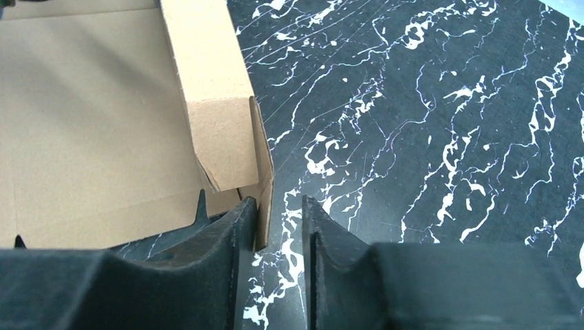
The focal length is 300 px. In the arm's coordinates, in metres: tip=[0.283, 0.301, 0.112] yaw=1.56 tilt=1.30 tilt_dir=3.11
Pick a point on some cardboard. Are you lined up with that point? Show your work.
Cardboard: pixel (132, 126)
Where the gripper would land, going straight down: (271, 240)
Gap right in the image ~ -0.121 m
Gap up in the image ~ 0.094 m
Image right, in the arm's axes = (cos(yaw), sin(yaw)) = (cos(1.56), sin(1.56)) = (0.011, 1.000)
Image up, in the arm's axes = (-sin(yaw), cos(yaw)) = (-1.000, 0.011)
Move = gap right * image right + gap up * image up = -0.121 * (0.011, 1.000) + 0.094 * (-1.000, 0.011) = (-0.095, -0.120) m
Target = tip + move = (0.283, 0.301) + (-0.095, -0.120) = (0.188, 0.181) m
Length of the move = sqrt((-0.095)**2 + (-0.120)**2) = 0.153 m
Lined up (within 0.02 m)? 0.153 >= 0.02, so no
